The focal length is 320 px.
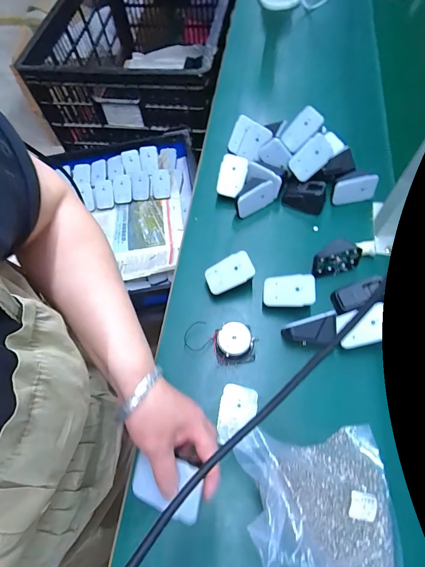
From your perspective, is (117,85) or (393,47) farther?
(393,47)

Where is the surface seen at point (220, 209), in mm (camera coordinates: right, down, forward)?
(13, -128, 547)

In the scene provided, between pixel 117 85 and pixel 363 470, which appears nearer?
pixel 363 470

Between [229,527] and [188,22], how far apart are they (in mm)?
1471

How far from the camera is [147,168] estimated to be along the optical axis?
79.8 centimetres

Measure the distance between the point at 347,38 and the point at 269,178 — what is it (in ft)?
1.976

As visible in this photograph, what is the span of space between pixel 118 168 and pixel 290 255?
538 millimetres

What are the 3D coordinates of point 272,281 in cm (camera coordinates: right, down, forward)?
(8.5, -0.2, 45.0)

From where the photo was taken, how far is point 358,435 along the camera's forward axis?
382 millimetres

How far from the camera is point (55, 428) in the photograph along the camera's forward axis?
203 mm

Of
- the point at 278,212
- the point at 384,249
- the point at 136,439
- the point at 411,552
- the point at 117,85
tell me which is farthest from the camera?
the point at 117,85

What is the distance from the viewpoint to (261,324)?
0.450 metres

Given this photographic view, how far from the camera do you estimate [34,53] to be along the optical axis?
1097 mm

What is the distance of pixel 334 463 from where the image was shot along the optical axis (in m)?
0.323

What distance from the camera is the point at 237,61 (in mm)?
878

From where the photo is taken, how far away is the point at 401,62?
0.926 m

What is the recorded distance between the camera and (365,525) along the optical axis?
0.952 feet

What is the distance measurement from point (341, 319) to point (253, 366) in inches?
5.27

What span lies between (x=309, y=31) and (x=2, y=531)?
1.073 m

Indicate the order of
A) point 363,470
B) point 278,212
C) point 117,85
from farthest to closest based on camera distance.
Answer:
point 117,85 → point 278,212 → point 363,470

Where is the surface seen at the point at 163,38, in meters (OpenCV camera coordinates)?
(-0.191, -0.948, 1.224)

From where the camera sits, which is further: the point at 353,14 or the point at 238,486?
the point at 353,14

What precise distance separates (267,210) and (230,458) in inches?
14.80
